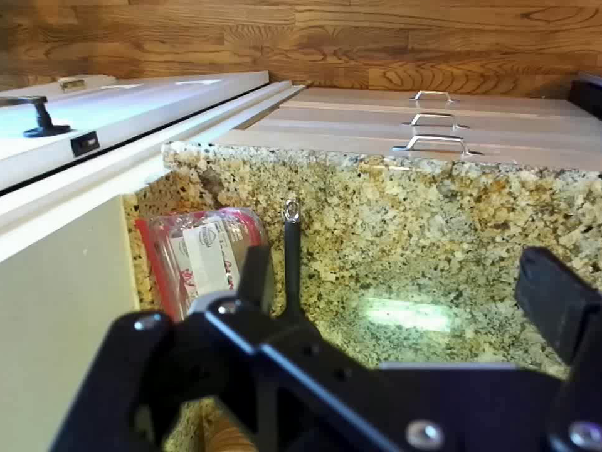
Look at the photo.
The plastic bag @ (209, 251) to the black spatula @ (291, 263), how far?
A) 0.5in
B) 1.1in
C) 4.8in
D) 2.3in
C)
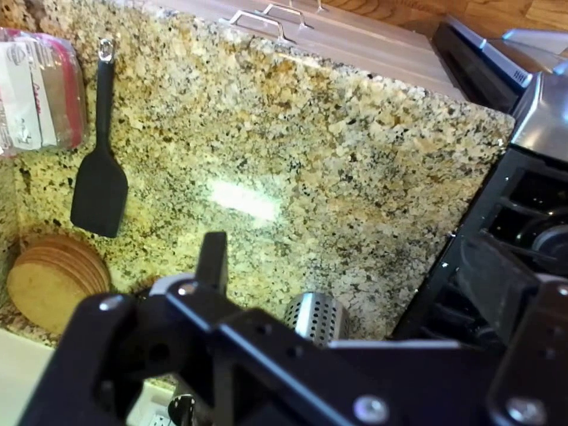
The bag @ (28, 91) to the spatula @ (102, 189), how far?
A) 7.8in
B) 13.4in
A)
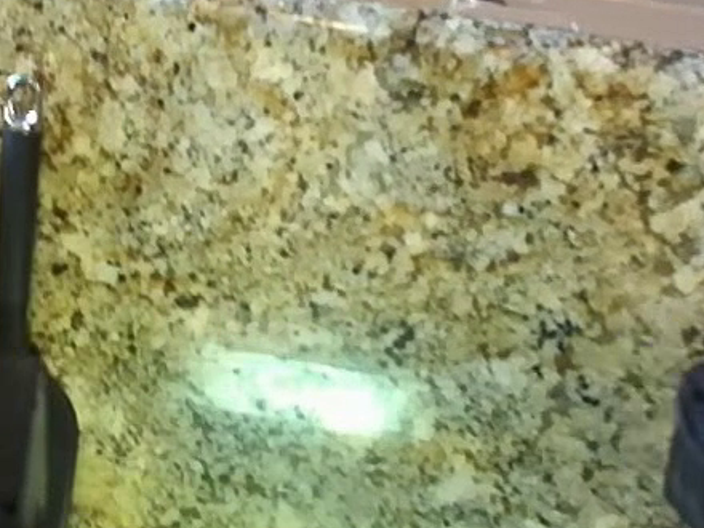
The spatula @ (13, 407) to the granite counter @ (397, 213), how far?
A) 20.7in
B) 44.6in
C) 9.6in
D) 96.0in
A)
